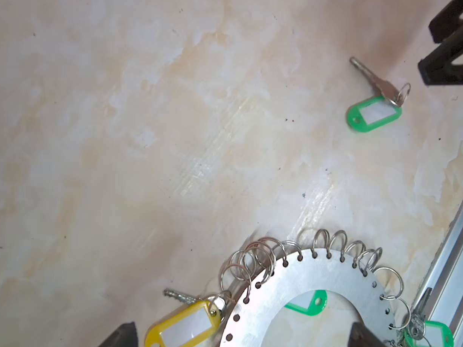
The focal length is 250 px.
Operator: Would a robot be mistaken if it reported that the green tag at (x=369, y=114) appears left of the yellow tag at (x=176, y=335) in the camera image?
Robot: yes
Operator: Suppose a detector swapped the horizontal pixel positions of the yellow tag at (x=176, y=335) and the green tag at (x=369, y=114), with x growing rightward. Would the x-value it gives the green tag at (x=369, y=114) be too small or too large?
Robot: too small
